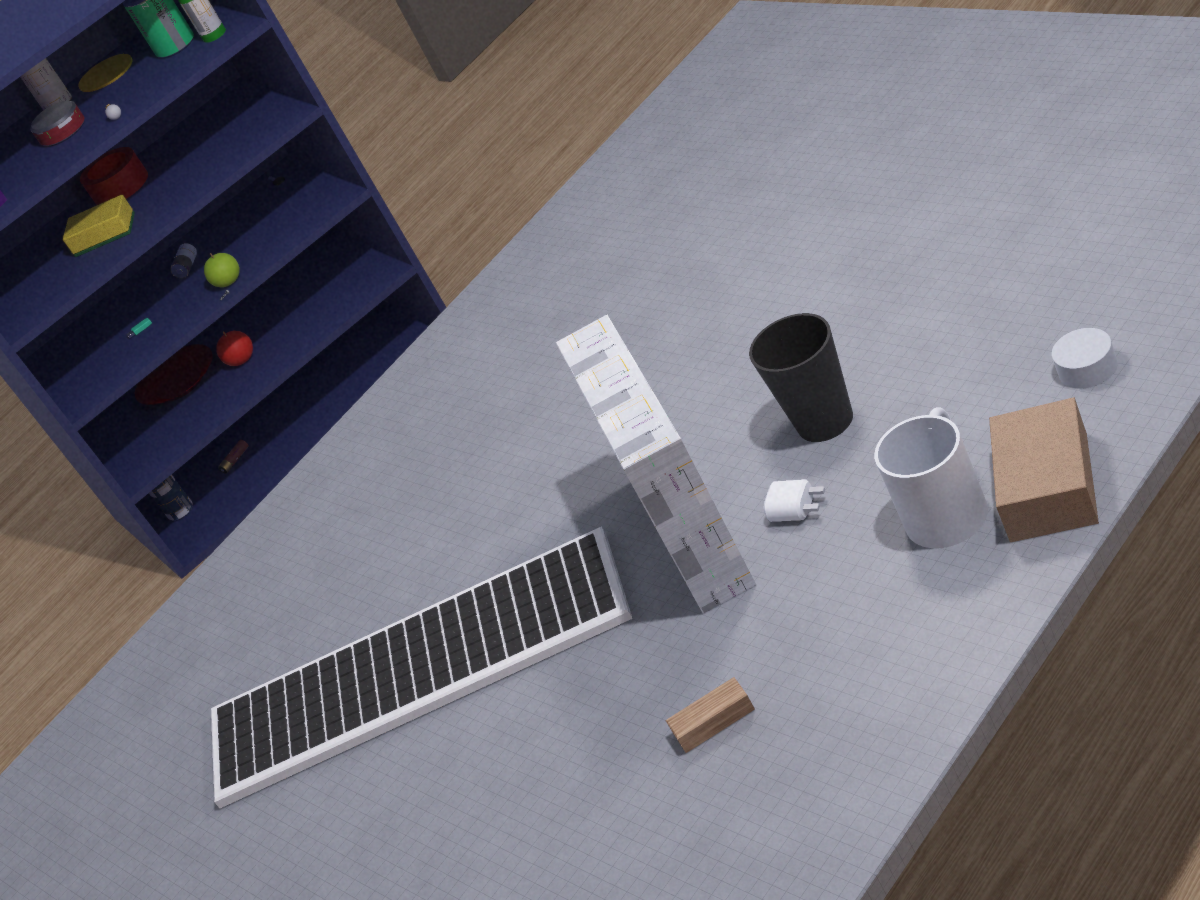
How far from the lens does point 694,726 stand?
5.307 ft

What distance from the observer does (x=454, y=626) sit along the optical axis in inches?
72.63

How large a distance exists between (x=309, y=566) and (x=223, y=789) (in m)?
0.304

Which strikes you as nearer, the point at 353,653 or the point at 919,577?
the point at 919,577

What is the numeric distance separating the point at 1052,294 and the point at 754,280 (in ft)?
1.155

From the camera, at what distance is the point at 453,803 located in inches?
66.83

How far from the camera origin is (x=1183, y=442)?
168.2cm

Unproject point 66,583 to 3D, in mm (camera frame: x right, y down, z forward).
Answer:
(-990, 248, 3547)

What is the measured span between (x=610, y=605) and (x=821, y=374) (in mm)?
293

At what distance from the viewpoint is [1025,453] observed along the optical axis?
1658 millimetres

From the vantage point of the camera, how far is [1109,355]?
1744 millimetres

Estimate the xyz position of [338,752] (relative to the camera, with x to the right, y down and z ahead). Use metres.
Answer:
(-0.246, 0.285, 1.802)

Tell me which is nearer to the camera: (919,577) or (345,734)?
(919,577)

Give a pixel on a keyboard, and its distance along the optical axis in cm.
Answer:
[416, 666], 182.5 cm

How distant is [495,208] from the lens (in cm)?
391.2

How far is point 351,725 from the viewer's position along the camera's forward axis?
70.91 inches

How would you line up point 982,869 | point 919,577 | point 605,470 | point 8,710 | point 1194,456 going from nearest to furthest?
point 919,577 → point 605,470 → point 982,869 → point 1194,456 → point 8,710

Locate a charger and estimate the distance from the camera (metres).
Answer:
(790, 500), 1.770 metres

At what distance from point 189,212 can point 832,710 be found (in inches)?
75.56
